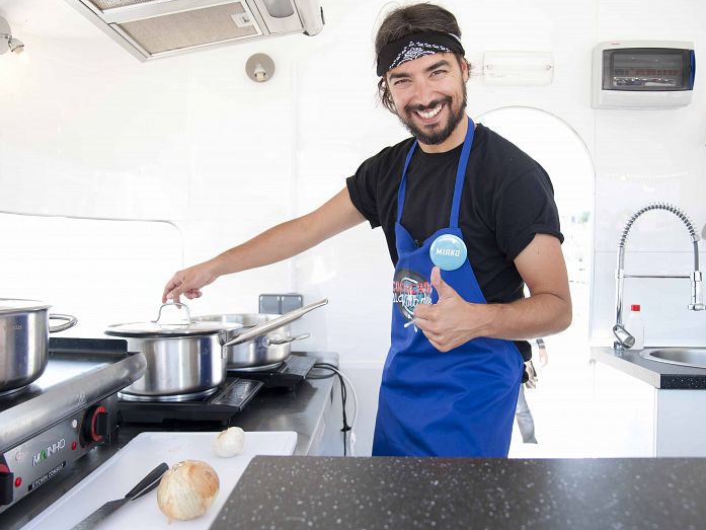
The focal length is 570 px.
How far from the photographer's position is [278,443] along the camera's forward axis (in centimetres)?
110

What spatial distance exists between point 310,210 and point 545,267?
1208 mm

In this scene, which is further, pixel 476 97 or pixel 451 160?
pixel 476 97

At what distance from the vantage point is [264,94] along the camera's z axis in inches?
86.0

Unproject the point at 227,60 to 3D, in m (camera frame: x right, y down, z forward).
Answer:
(-0.47, -0.77, 2.18)

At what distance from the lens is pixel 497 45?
215 cm

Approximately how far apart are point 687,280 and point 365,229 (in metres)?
1.26

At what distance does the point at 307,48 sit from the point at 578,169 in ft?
3.93

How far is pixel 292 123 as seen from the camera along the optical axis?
2.18 metres

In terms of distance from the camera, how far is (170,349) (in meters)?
1.24

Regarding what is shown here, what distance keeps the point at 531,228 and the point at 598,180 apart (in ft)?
3.92

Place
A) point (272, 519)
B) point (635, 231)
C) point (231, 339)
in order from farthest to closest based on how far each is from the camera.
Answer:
point (635, 231), point (231, 339), point (272, 519)

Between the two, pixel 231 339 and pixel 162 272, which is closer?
pixel 231 339

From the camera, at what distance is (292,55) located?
7.15ft

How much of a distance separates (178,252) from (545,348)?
59.7 inches

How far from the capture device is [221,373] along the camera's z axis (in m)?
1.32

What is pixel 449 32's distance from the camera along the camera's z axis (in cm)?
132

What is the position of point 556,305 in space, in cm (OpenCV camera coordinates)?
(41, 8, 113)

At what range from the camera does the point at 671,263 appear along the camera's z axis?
2.16m

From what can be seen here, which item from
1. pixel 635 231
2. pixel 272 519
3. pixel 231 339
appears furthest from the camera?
pixel 635 231

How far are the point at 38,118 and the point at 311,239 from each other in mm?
956

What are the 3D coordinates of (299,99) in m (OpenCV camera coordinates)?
(-0.20, -0.63, 2.19)

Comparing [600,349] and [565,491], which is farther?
[600,349]
